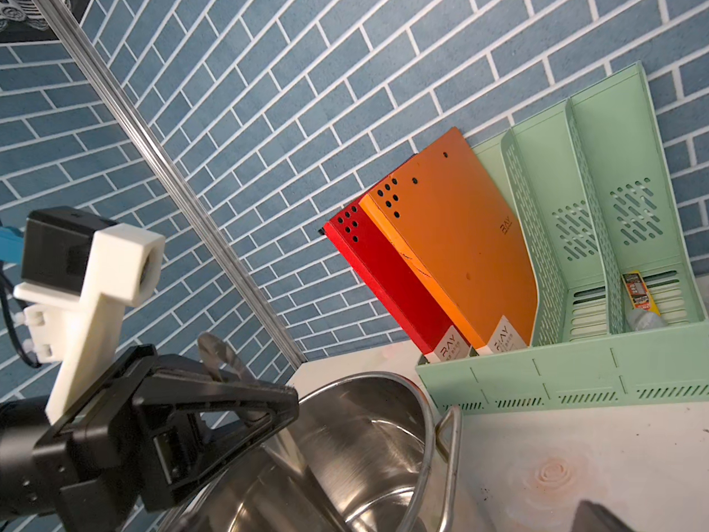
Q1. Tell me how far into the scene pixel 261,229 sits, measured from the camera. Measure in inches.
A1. 36.6

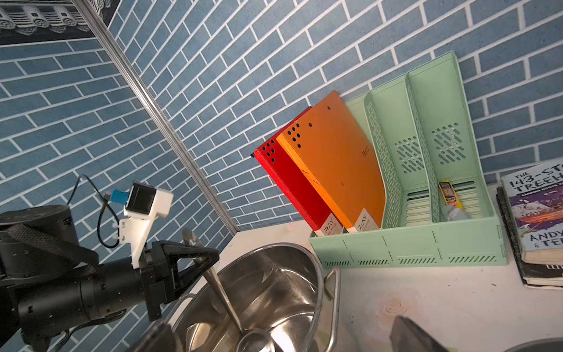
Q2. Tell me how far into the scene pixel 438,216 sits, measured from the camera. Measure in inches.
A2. 17.2

